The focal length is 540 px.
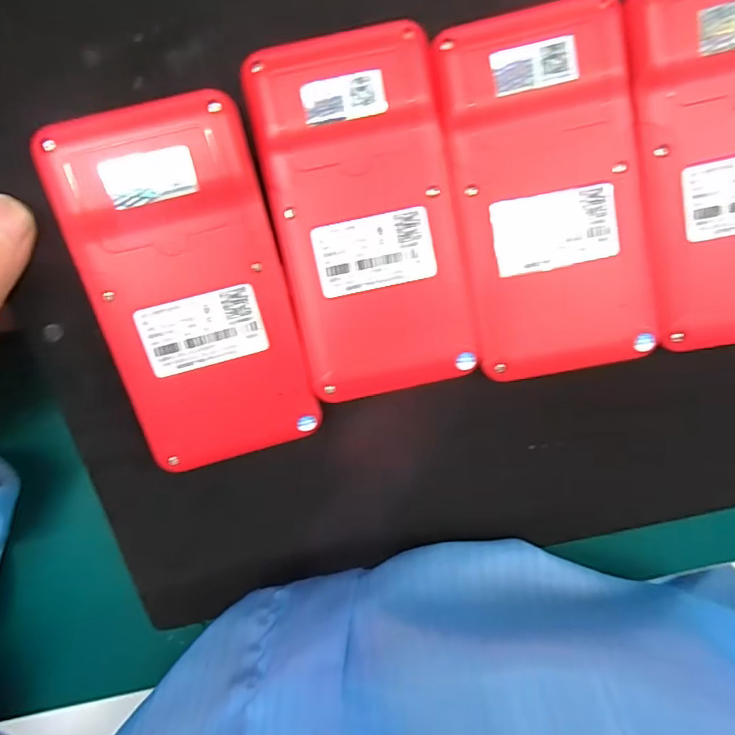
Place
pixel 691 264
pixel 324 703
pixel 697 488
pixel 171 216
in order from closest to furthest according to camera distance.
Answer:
pixel 324 703 → pixel 171 216 → pixel 691 264 → pixel 697 488

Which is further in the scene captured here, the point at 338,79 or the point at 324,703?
the point at 338,79

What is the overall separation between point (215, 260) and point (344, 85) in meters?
0.070

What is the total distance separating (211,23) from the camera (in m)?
0.176

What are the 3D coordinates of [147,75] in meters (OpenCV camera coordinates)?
(-0.073, -0.097, 0.174)

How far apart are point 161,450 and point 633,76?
201 mm

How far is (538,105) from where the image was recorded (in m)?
0.173

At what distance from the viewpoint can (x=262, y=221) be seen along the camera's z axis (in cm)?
17.6

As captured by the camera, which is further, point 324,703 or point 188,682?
point 188,682

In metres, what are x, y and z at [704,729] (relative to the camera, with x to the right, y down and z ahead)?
(0.082, 0.088, 0.135)

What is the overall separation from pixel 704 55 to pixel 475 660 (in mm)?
191

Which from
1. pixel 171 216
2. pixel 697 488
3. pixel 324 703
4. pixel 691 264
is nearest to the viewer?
pixel 324 703

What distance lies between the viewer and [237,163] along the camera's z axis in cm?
16.6

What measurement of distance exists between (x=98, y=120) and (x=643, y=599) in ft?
0.785

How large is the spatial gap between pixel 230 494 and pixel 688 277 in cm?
18.5

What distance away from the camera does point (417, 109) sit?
0.176m

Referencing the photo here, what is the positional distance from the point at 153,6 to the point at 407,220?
0.106m

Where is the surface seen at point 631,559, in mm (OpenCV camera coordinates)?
(111, 81, 233)

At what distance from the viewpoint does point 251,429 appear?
0.195m

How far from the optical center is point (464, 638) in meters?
0.158

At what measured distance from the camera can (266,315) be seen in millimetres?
181

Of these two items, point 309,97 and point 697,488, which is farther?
point 697,488

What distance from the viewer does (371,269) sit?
0.184 metres
